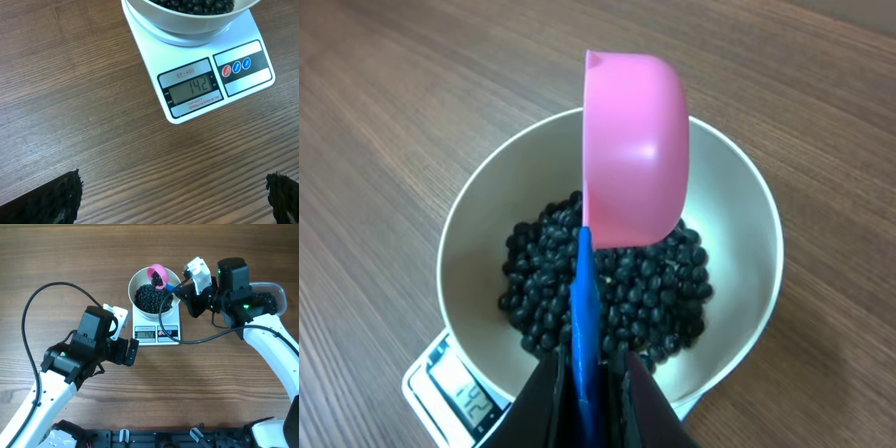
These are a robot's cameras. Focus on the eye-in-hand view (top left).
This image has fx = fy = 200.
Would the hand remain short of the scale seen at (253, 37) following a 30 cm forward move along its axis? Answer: No
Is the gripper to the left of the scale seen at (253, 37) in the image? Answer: Yes
